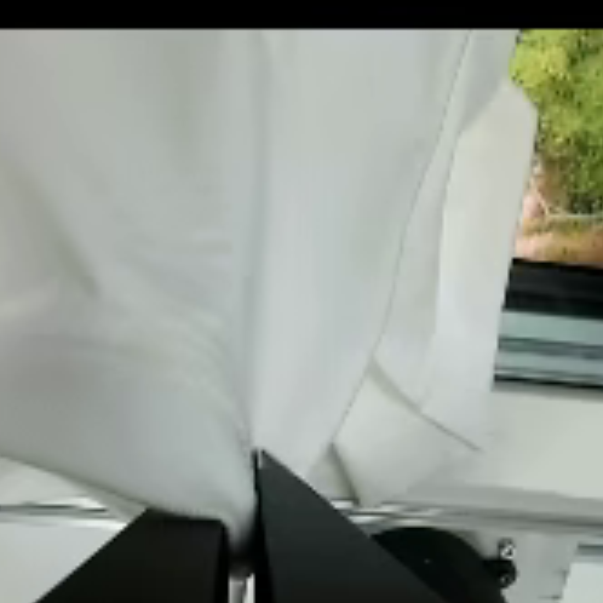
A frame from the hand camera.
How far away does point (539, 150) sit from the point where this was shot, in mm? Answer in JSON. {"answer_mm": 436}
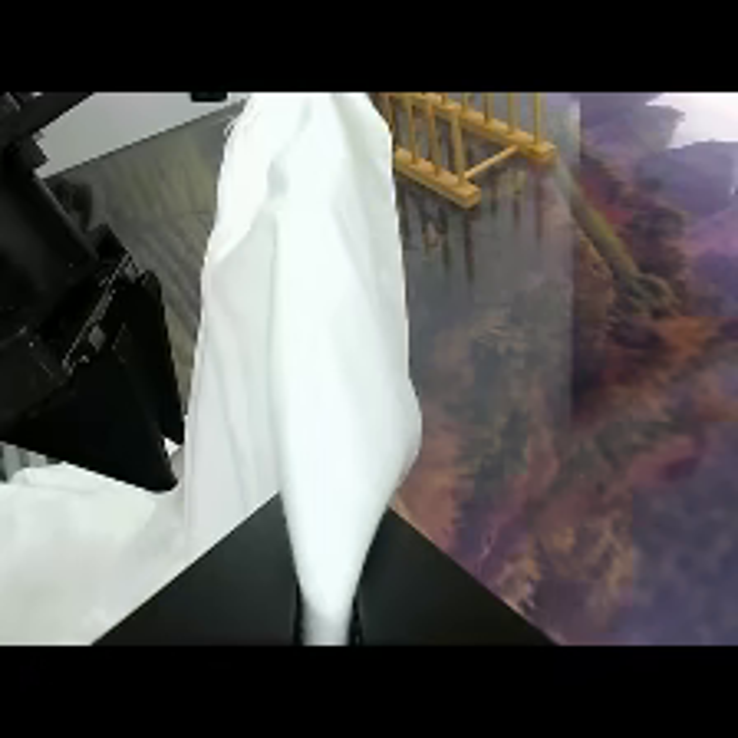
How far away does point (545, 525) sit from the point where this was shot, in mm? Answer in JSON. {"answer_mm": 501}
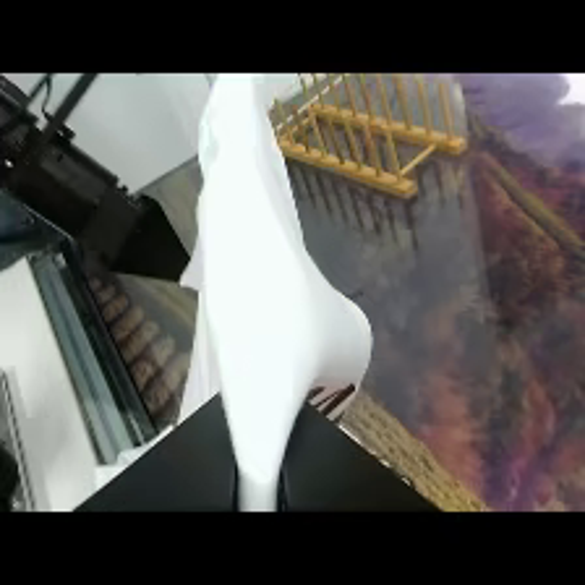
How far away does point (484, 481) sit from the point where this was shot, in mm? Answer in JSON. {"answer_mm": 506}
